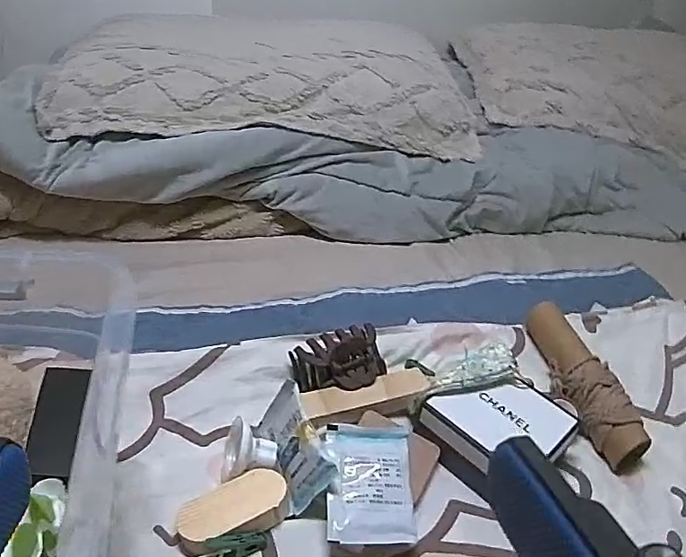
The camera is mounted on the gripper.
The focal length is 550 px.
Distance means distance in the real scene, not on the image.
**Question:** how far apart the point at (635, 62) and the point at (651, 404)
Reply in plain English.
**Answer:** The segment joining the point at (635, 62) and the point at (651, 404) has a length of 74.9 centimetres.

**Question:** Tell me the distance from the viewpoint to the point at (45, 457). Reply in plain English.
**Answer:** From the lens, the point at (45, 457) is about 26.7 centimetres away.

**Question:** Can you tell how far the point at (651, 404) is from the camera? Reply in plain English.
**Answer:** Seen from the camera, the point at (651, 404) lies at a depth of 50.5 centimetres.

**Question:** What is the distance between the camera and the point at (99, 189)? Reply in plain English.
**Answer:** The distance from the camera to the point at (99, 189) is 70.4 centimetres.

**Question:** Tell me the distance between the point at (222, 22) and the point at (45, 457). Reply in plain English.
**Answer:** The vector from the point at (222, 22) to the point at (45, 457) has a length of 84.4 centimetres.

